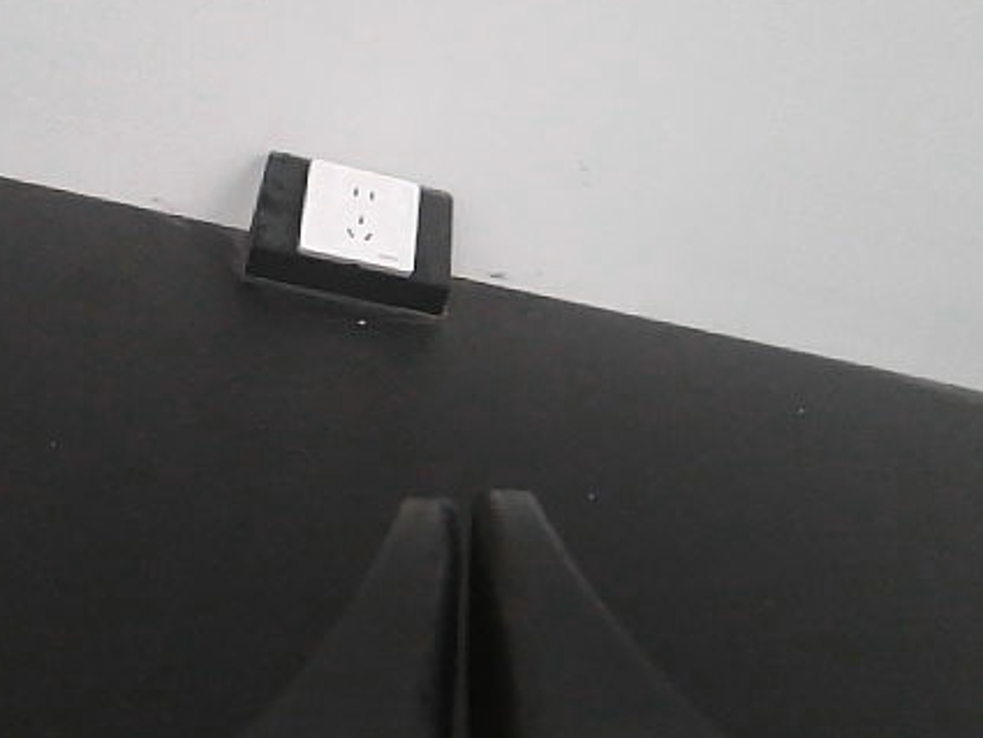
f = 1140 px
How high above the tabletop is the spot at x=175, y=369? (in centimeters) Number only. 0.0
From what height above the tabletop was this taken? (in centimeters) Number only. 32.1
